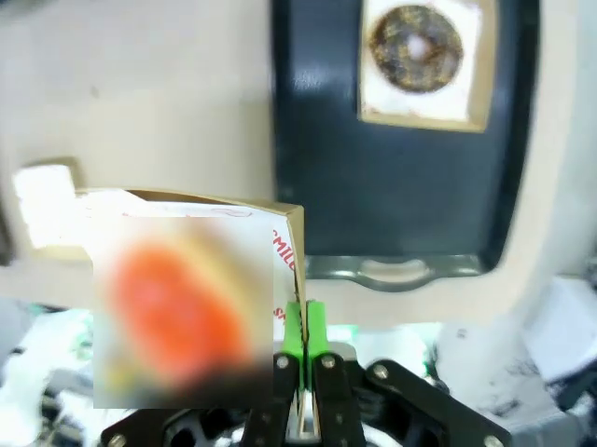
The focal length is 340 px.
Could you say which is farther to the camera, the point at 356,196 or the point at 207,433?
the point at 356,196

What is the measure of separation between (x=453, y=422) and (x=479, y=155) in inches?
13.64

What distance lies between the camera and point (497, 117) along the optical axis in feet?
1.058

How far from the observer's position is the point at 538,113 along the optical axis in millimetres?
317

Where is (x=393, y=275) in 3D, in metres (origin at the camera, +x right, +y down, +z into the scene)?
(0.113, 0.055, 0.411)

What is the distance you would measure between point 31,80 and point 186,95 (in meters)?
0.240

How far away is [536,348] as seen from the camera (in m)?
1.488

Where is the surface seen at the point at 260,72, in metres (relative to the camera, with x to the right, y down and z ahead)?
(-0.043, -0.163, 0.319)

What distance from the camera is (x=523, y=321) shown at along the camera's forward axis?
160.2 cm

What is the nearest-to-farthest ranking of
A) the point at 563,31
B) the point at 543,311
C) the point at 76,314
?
1. the point at 563,31
2. the point at 76,314
3. the point at 543,311

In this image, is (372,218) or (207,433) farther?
(372,218)

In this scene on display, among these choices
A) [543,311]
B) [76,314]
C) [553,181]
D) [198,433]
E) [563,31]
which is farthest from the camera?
[543,311]

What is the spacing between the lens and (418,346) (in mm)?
629

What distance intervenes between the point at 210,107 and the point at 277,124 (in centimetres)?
8.0

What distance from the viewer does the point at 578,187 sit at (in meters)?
1.214

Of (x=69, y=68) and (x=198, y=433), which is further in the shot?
(x=69, y=68)

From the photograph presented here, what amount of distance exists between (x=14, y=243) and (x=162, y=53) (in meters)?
0.431

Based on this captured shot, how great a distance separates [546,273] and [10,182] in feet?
6.721

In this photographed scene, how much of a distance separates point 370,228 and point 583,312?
1.543 m

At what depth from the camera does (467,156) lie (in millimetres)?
347

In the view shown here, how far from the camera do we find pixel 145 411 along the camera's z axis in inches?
3.02

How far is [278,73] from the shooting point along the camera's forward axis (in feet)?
0.994

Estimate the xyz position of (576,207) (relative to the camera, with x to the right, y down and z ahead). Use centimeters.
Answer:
(132.4, -11.6, 126.2)
